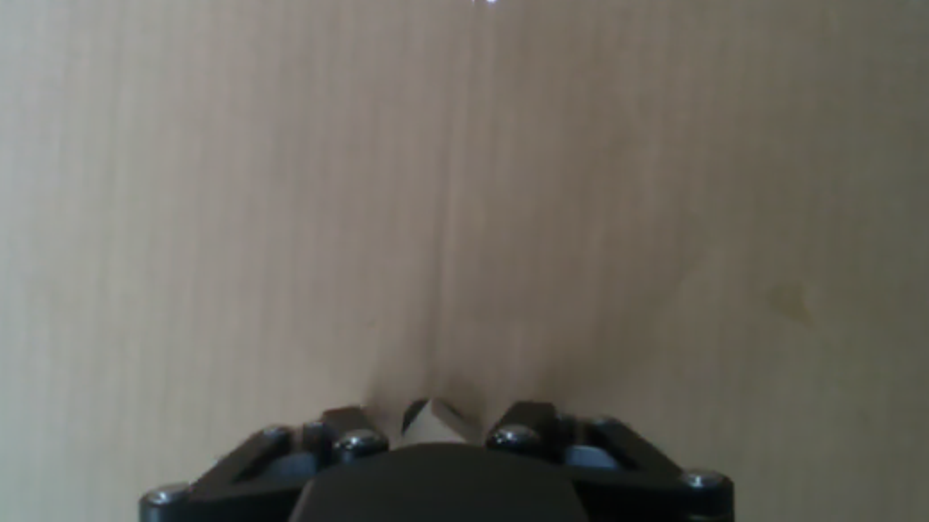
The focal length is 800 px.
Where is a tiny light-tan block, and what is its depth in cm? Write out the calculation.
Location: (444, 414)
Endpoints: (402, 424), (472, 421)
Span in pixels = √((472 − 402)² + (424 − 421)²) = 70 px
Actual span ≈ 2.3 cm
Depth = focal length × actual span / span in pixels = 800 × 2.3 / 70 = 26.3 cm
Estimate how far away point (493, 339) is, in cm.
26.7
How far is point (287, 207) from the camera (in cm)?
26.8
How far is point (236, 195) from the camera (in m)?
0.269
